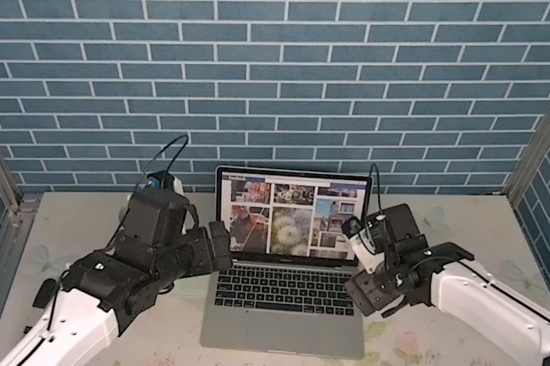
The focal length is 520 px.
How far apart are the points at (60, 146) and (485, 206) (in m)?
0.99
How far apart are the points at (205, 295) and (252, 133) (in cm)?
36.2
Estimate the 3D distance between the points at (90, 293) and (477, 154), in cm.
98.1
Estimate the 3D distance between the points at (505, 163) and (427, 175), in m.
0.18
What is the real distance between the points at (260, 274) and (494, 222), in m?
0.56
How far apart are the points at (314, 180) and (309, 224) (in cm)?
9.4
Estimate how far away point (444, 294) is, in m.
0.63
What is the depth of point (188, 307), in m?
1.04
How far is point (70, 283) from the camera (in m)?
0.54
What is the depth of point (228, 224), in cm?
106.3
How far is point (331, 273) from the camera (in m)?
1.08
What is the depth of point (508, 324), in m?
0.55
